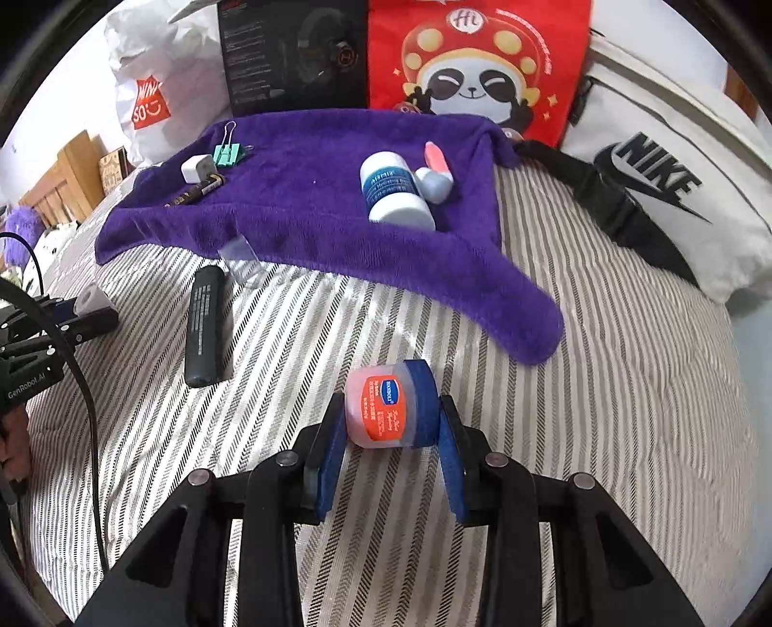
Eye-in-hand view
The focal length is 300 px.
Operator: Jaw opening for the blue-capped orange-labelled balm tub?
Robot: approx. 3.5 centimetres
